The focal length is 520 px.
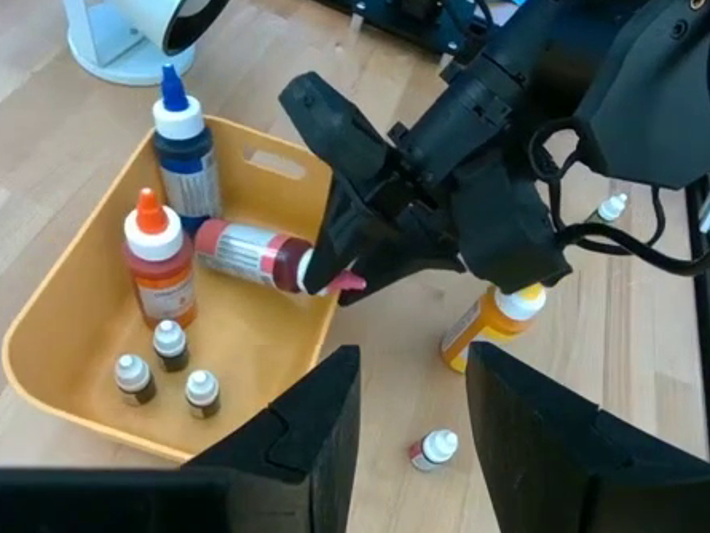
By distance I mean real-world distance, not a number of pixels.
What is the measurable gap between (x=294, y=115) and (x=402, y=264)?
111mm

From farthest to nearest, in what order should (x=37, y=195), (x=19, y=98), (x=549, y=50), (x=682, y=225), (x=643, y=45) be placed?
1. (x=682, y=225)
2. (x=19, y=98)
3. (x=37, y=195)
4. (x=549, y=50)
5. (x=643, y=45)

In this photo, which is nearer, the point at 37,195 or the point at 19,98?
the point at 37,195

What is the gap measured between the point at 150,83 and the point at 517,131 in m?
0.343

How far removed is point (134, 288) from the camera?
0.299m

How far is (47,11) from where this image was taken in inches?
18.49

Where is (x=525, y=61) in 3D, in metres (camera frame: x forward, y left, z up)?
(0.222, -0.073, 0.088)

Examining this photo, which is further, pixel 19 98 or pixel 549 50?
pixel 19 98

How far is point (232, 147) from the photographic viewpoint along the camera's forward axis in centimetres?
34.0

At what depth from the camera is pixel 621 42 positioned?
6.75 inches

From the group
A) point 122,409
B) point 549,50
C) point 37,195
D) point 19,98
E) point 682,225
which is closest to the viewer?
point 549,50

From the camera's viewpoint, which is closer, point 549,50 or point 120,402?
point 549,50

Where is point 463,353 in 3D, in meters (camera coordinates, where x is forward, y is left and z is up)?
(0.356, -0.075, -0.060)

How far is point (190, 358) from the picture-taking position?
0.328 meters

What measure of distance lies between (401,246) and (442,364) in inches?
4.84

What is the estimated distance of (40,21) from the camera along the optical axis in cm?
46.1

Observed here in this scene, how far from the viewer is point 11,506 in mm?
35

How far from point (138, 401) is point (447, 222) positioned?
204mm

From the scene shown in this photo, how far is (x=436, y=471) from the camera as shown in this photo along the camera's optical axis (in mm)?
329

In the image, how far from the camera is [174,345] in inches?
11.83

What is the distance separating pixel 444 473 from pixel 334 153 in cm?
22.2

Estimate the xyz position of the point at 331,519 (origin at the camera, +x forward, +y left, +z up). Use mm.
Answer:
(71, 3, -35)

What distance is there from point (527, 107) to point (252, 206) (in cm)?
21.4
